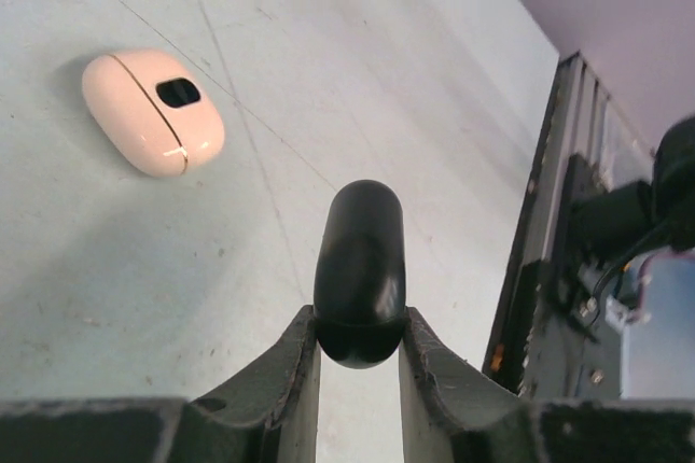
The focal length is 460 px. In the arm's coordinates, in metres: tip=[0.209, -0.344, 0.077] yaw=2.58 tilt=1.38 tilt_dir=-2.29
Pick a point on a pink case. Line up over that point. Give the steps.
Pink case: at (167, 137)
Going straight down, the gripper lands at: (264, 356)
Gap right in the image ≈ -0.061 m
Gap up in the image ≈ 0.072 m
Image right, in the arm's axes = (cos(yaw), sin(yaw)) = (cos(2.58), sin(2.58)) = (-0.846, 0.533)
Image up, in the arm's axes = (-sin(yaw), cos(yaw)) = (-0.533, -0.846)
Move = gap right × image right + gap up × image up = -0.061 × (-0.846, 0.533) + 0.072 × (-0.533, -0.846) = (0.013, -0.093) m
New position = tip + move = (0.209, -0.344) + (0.013, -0.093) = (0.222, -0.437) m
Length of the move = √(0.013² + (-0.093)²) = 0.094 m
Lined up to begin with (within 0.02 m)? 0.094 ≥ 0.02, so no
